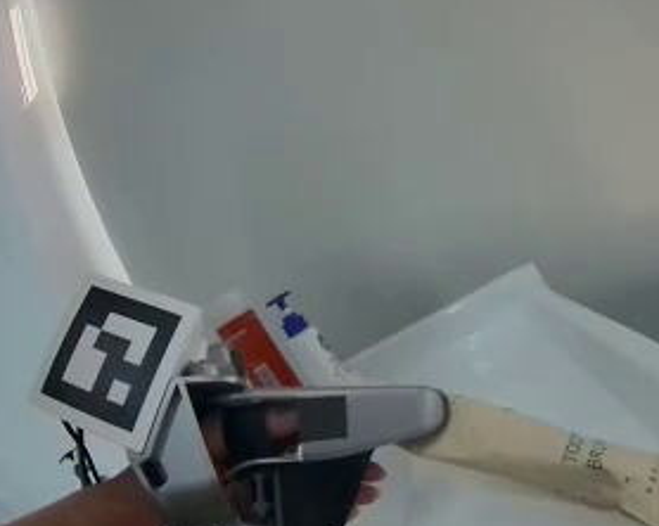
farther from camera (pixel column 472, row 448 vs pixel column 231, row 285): pixel column 231, row 285
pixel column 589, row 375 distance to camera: 22 cm
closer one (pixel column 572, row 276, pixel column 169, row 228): pixel column 572, row 276
